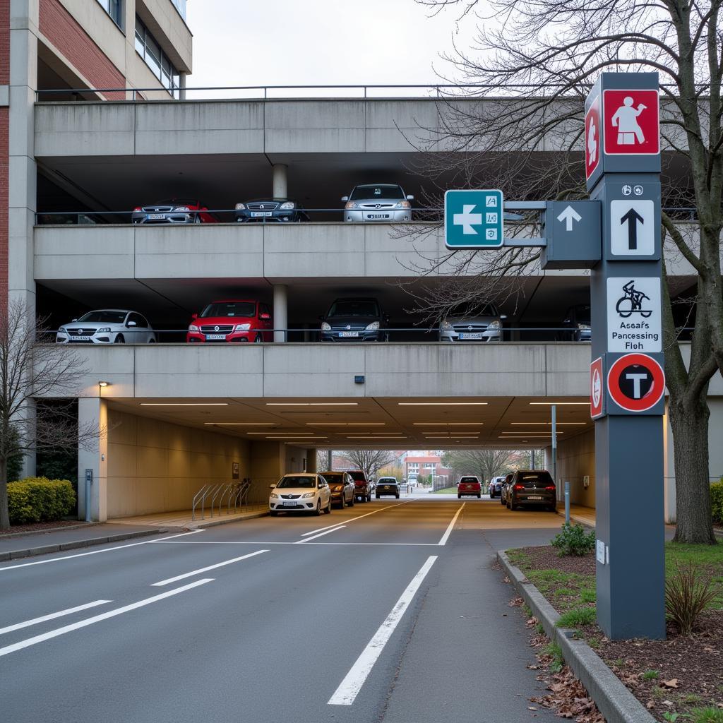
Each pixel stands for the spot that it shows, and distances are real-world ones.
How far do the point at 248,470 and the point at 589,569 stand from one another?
37.0m

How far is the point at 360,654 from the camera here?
7.75m

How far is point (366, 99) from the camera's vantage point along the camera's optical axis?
27.9 m

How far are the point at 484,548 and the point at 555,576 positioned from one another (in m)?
7.36

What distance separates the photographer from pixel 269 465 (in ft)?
160

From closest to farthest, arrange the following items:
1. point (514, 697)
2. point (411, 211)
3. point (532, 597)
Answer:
point (514, 697)
point (532, 597)
point (411, 211)

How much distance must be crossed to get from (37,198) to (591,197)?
95.1 feet

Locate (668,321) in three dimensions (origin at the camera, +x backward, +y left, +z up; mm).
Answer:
(-15594, -5533, 718)

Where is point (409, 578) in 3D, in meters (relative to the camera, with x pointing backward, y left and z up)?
(-13.45, -0.75, -3.37)

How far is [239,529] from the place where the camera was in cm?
2416

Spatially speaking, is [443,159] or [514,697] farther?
[443,159]

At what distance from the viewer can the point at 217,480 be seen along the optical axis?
40750 millimetres

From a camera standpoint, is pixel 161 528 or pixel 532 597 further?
pixel 161 528

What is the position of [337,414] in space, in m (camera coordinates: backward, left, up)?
(-31.92, 0.87, -1.96)

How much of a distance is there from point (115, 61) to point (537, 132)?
25529mm

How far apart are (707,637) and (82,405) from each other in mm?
22148

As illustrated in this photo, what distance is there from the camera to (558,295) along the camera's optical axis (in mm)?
30734

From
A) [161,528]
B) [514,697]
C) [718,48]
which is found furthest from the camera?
[161,528]

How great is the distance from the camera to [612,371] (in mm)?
7461

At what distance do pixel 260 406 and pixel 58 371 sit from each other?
667 centimetres

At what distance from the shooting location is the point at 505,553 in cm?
1568

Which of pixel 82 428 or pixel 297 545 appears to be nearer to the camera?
pixel 297 545

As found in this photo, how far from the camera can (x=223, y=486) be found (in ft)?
133
